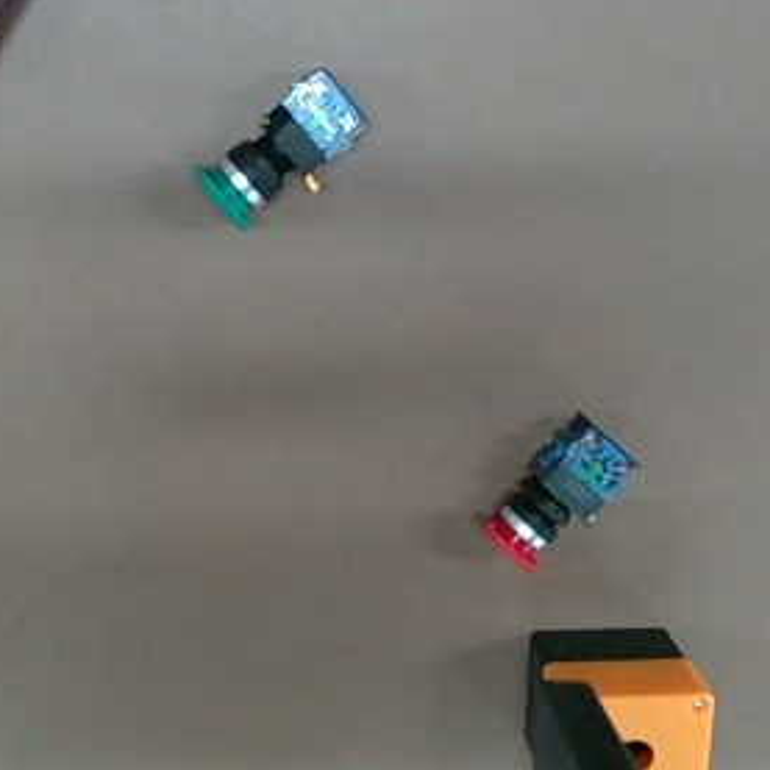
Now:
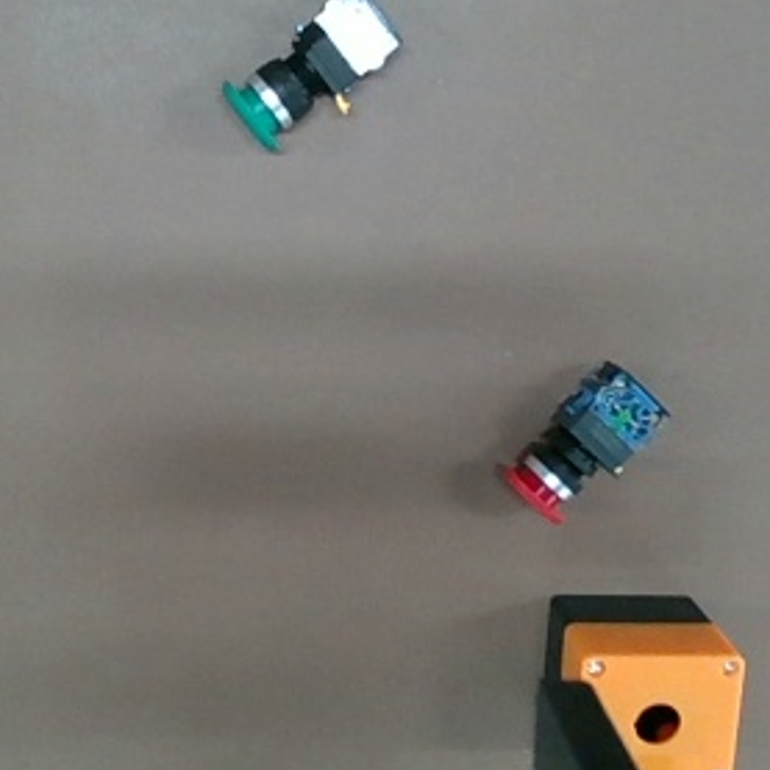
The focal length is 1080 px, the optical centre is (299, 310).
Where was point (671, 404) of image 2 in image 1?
[640, 454]
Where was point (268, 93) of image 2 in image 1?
[238, 176]
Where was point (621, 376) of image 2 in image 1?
[591, 431]
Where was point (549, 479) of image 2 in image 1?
[522, 530]
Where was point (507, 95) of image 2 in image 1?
[473, 164]
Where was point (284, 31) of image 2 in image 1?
[254, 112]
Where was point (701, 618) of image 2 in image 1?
[675, 653]
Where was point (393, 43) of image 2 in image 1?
[359, 123]
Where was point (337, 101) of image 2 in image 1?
[307, 180]
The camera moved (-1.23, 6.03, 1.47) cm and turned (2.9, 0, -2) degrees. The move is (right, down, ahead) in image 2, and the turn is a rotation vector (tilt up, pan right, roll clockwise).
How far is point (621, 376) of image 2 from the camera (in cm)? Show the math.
In image 1: (591, 431)
Lens distortion: small
Without the rotation = (591, 431) rotated by (-2.9, 0, 2) degrees = (588, 497)
Shift in y = 497 - 376 = 121 px
Pixels from centre = 497 - 310 = 187 px
Depth = (focal length × move down - pixels from centre × move ahead) / shift = (1080 × 6.03 - 187 × 1.47) / 121 = (6512.4 - 274.89) / 121 = 6237.51 / 121 = 51.5 cm
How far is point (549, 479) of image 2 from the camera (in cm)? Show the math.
In image 1: (522, 530)
Lens distortion: small
Without the rotation = (522, 530) rotated by (-2.9, 0, 2) degrees = (516, 595)
Shift in y = 595 - 479 = 116 px
Pixels from centre = 595 - 310 = 285 px
Depth = (focal length × move down - pixels from centre × move ahead) / shift = (1080 × 6.03 - 285 × 1.47) / 116 = (6512.4 - 418.95) / 116 = 6093.45 / 116 = 52.5 cm
